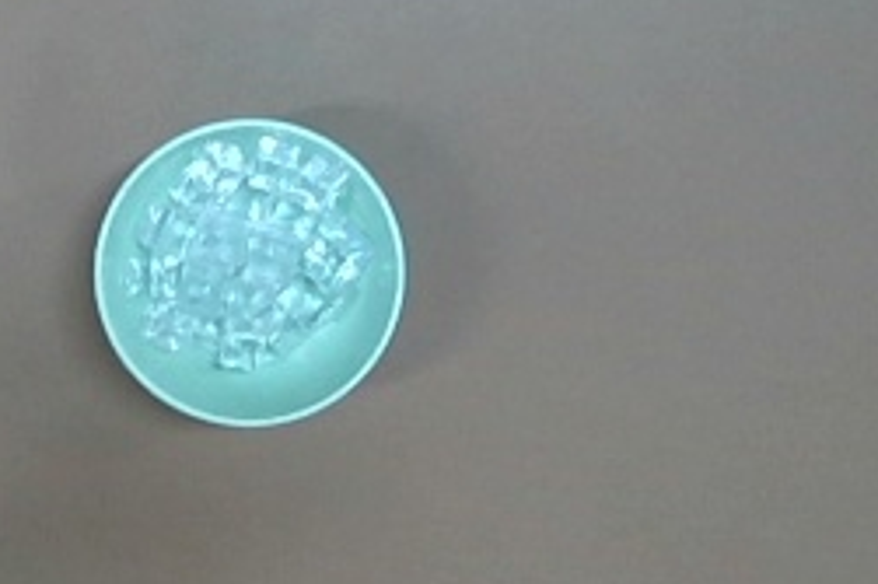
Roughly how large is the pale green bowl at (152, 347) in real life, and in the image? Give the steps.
Physical size ~ 13.7 cm
Edge pixels: (139, 164), (360, 384)
Size in the image = sqrt((360 - 139)**2 + (384 - 164)**2) = 312 px
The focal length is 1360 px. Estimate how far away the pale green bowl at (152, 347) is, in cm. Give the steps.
Depth = focal length * physical size / size in the image = 1360 * 13.7 / 312 = 59.7 cm
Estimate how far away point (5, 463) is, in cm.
65.3
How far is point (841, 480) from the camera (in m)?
0.657
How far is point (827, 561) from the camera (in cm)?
66.2
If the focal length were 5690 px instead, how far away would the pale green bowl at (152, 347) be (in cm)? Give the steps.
Depth = focal length * physical size / size in the image = 5690 * 13.7 / 312 = 249.8 cm
